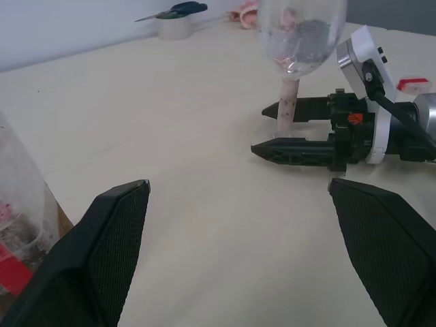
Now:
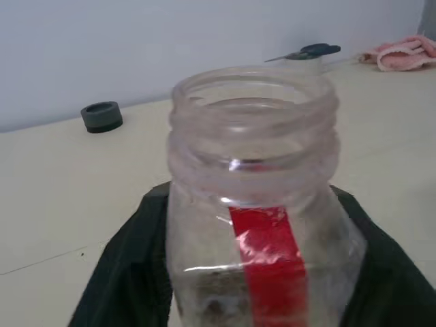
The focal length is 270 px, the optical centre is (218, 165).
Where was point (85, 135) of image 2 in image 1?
out of view
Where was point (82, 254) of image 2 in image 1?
out of view
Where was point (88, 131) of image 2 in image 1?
out of view
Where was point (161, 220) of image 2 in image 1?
on the gripper
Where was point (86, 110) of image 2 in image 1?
out of view
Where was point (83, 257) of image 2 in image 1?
out of view
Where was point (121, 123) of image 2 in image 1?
out of view
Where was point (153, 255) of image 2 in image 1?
on the gripper
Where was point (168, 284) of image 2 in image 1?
on the gripper
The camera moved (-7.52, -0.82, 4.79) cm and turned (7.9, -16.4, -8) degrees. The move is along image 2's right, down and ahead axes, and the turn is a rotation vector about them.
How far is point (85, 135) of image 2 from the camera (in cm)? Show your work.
In image 1: out of view, so can't triangulate
Depth by eye ≈ 46.5 cm
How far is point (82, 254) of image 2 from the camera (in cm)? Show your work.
In image 1: out of view, so can't triangulate
Depth by eye ≈ 22.9 cm
